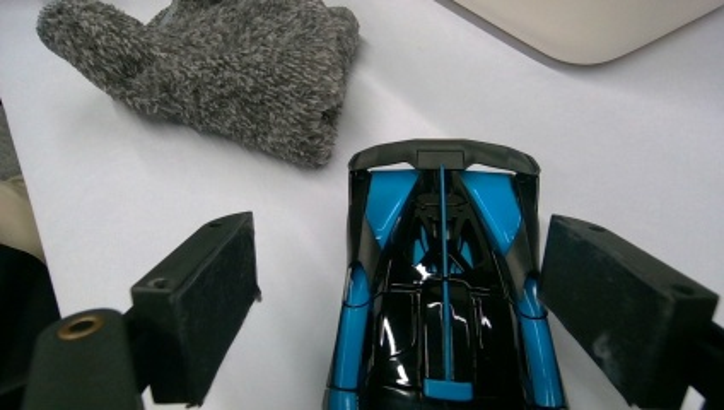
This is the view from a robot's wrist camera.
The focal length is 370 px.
(1) how far away is the hat near 222,72 from the camera in this shot
Report lengths in inches. Number only.
Solution: 6.8
(2) how far away is the car near 444,282 from the camera in this shot
Report lengths in inches. Number only.
Solution: 4.3
(3) how far away is the surface at 284,113 from the camera in this shot
Report lengths in inches. Number only.
Solution: 6.5
(4) how far away is the surface at 333,48 from the camera in this shot
Report lengths in inches. Number only.
Solution: 7.0
(5) how far away is the surface at 338,140 from the camera in this shot
Report lengths in inches. Number only.
Solution: 7.3
(6) how far away is the surface at 190,74 from the camera in this shot
Report lengths in inches. Number only.
Solution: 7.0
